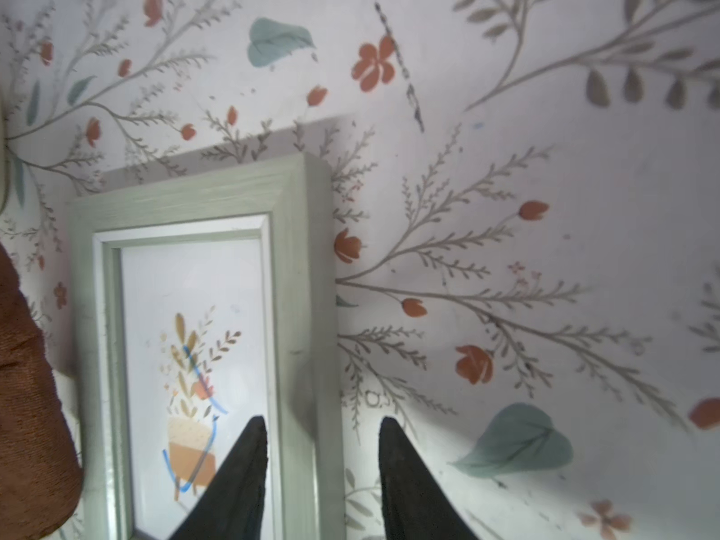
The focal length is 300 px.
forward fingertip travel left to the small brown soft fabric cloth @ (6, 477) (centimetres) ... 2.0
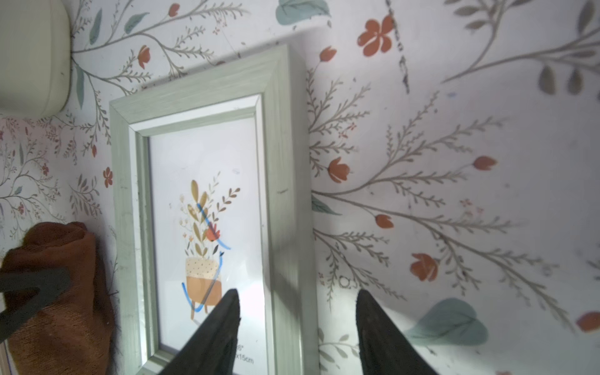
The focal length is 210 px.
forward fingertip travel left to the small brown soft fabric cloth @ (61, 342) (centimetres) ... 3.1
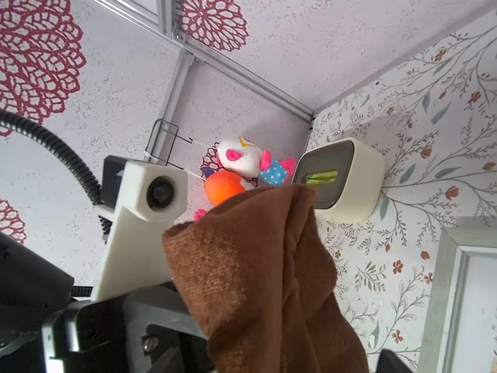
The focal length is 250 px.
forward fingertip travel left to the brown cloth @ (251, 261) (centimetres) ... 1.9
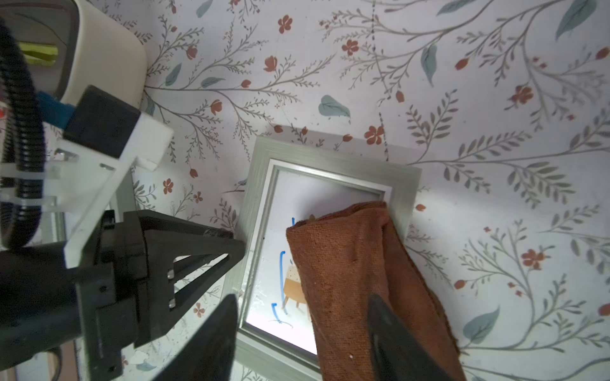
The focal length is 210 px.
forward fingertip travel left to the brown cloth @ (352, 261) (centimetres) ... 5.8
